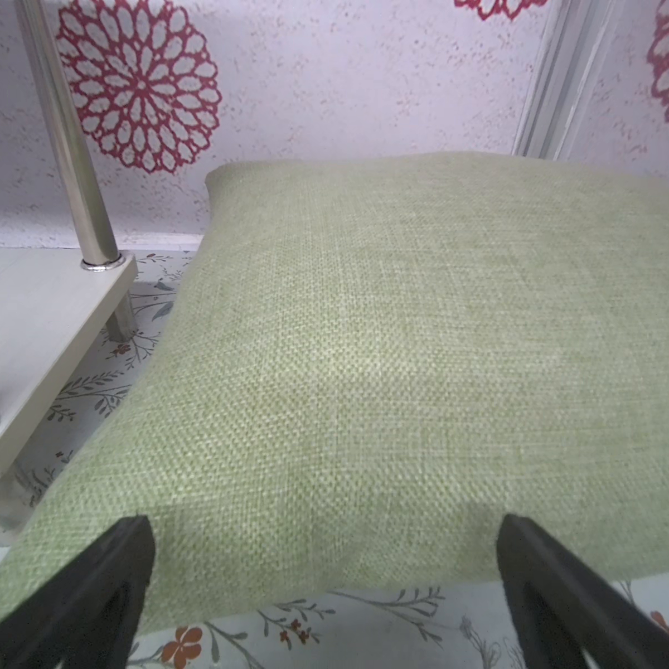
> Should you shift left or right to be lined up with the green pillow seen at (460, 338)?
Right
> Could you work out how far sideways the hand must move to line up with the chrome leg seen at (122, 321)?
6.8 inches to the left
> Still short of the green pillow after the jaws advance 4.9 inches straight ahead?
No
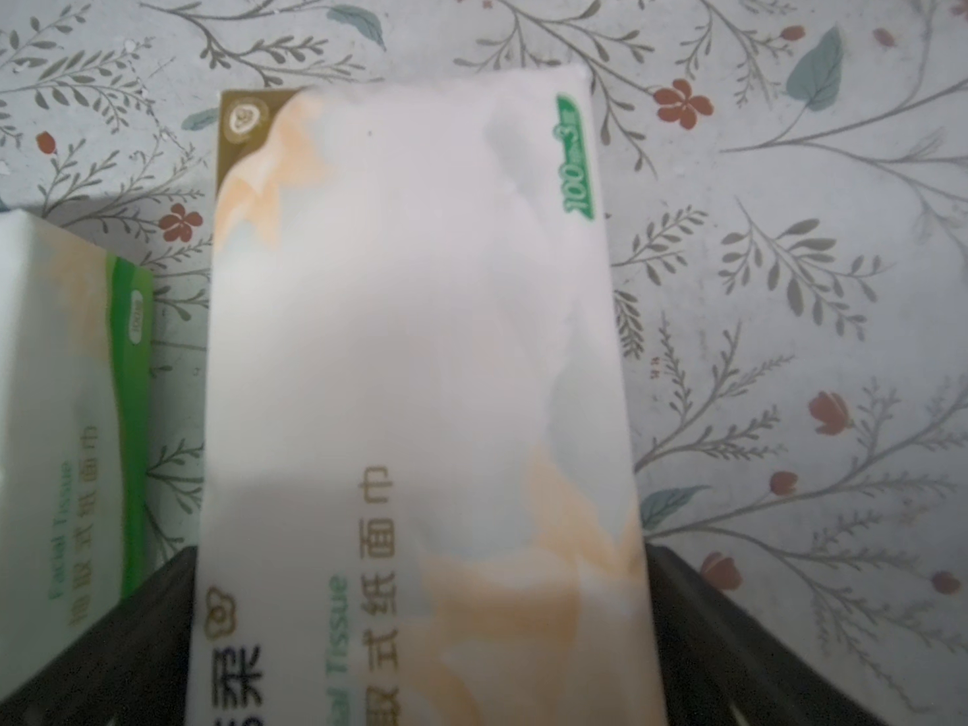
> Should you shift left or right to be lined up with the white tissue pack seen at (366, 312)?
Left
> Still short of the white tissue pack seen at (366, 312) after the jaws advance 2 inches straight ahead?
No
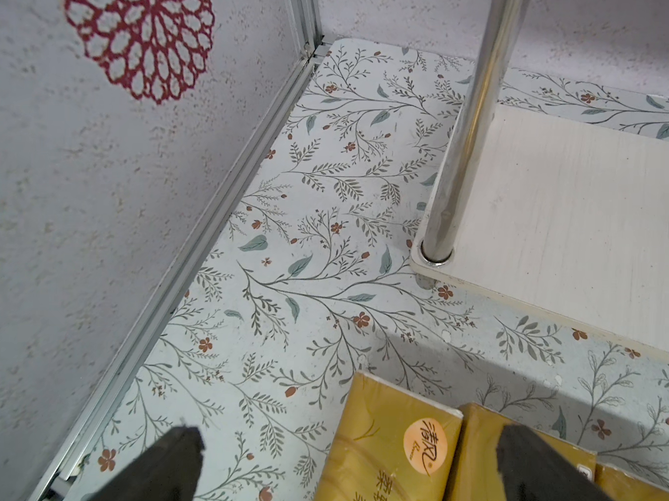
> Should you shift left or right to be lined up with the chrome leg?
Right
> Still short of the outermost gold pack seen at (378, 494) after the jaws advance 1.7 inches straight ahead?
Yes
